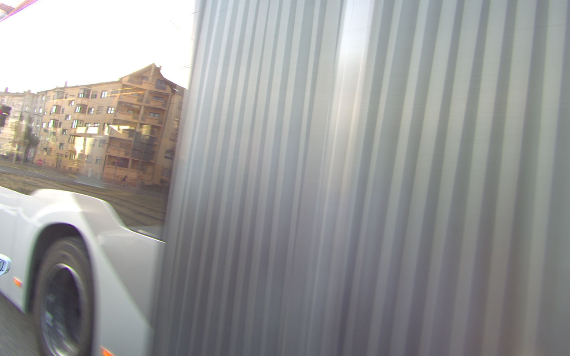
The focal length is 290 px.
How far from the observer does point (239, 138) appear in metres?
1.36

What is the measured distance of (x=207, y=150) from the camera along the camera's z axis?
4.71 feet

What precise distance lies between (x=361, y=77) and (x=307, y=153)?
318 mm

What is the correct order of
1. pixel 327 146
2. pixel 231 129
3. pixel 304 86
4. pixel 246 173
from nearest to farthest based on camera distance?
pixel 327 146
pixel 304 86
pixel 246 173
pixel 231 129

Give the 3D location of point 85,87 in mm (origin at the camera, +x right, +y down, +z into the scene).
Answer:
(-3411, -1622, 4989)

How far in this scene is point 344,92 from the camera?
3.57 ft

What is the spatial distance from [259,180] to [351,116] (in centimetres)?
44

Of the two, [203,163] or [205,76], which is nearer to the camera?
[203,163]

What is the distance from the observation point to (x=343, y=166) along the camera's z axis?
1.09 meters

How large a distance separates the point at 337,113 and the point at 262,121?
328mm

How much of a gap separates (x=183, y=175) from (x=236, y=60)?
511 millimetres

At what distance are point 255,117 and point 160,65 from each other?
0.67m

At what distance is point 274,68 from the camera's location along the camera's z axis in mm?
1225

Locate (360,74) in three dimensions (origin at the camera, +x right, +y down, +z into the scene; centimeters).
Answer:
(26, -38, 103)

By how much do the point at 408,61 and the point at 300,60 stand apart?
0.40 meters

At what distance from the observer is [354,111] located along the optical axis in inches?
41.2

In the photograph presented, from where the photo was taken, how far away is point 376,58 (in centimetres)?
102

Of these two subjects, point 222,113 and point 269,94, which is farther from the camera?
point 222,113

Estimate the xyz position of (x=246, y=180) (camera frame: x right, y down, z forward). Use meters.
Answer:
(-0.18, -0.02, 1.29)

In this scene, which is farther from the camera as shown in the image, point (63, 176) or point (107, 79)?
point (107, 79)

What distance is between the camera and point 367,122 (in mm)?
1004

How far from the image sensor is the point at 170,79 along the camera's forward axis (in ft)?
4.77

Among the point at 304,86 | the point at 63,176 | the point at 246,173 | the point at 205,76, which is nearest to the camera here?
the point at 304,86
